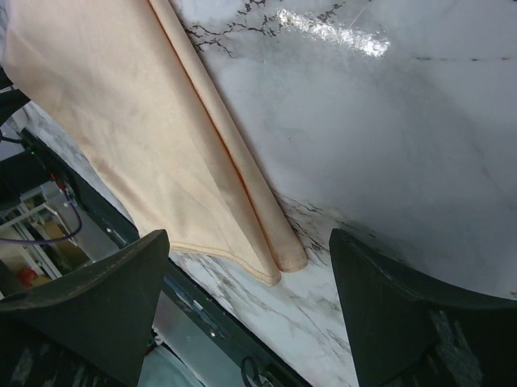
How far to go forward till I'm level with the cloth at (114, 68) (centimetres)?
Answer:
11.0 centimetres.
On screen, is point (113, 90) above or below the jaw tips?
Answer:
Above.
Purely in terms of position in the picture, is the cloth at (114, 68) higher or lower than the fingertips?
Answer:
Higher.
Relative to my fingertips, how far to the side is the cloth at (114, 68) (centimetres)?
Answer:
8.6 centimetres to the left.
